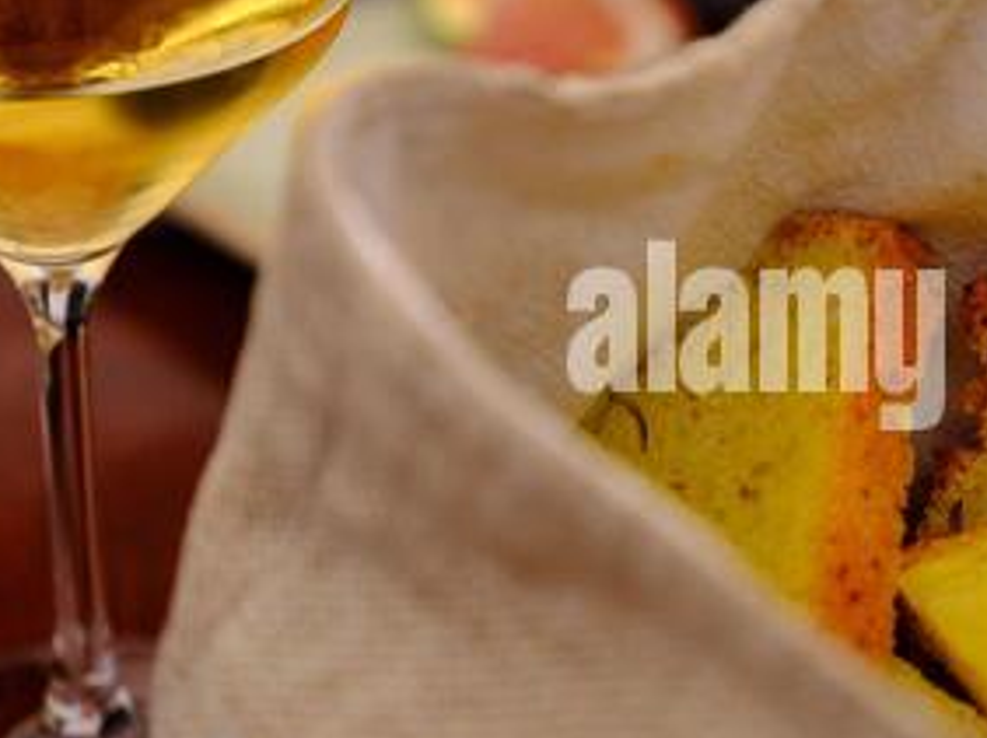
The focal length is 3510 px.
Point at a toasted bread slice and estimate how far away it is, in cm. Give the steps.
Position in the image: (792, 456)
Opposite edges: (778, 229), (817, 620)
Span in the image = sqrt((817 - 778)**2 + (620 - 229)**2) = 393 px
True span ~ 6.2 cm
Distance = focal length * true span / span in the image = 3510 * 6.2 / 393 = 55.4 cm
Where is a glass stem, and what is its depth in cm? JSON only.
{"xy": [75, 515], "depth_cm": 69.3}
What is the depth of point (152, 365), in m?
0.89
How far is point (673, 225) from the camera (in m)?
0.55
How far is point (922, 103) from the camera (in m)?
0.56
